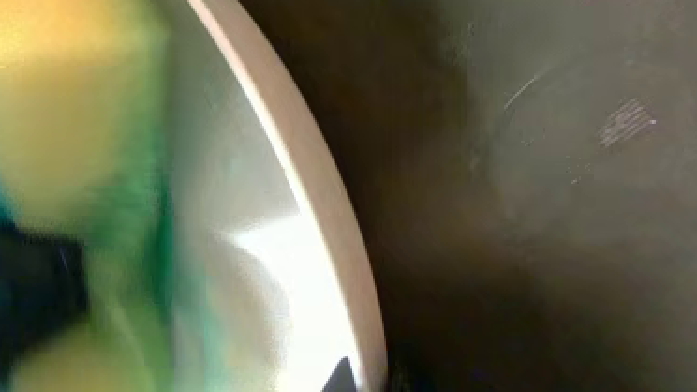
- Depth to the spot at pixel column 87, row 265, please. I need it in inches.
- 4.4in
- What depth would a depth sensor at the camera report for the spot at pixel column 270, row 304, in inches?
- 4.3in
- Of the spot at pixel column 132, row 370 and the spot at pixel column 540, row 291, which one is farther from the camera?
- The spot at pixel column 132, row 370
